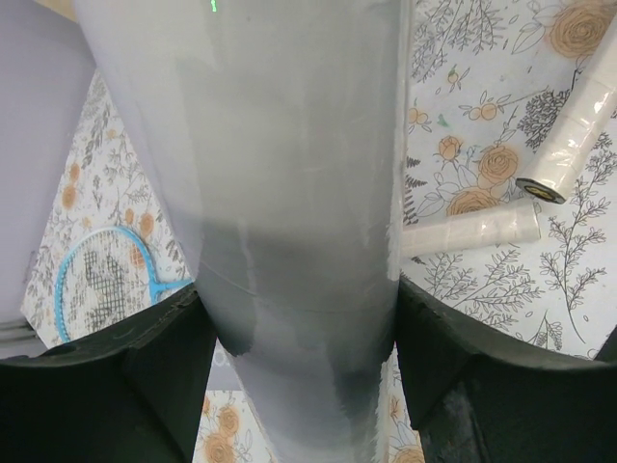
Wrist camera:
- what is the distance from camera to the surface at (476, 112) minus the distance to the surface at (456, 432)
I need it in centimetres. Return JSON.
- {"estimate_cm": 21}
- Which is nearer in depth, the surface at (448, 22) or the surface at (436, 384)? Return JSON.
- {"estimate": "surface at (436, 384)"}
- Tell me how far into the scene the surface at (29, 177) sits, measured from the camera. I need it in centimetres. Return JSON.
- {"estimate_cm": 58}
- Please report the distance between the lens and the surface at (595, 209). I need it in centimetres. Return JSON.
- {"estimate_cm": 25}
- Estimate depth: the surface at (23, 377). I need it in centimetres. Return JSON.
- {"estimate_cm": 5}
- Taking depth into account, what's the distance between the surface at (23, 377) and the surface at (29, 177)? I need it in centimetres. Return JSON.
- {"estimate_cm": 68}
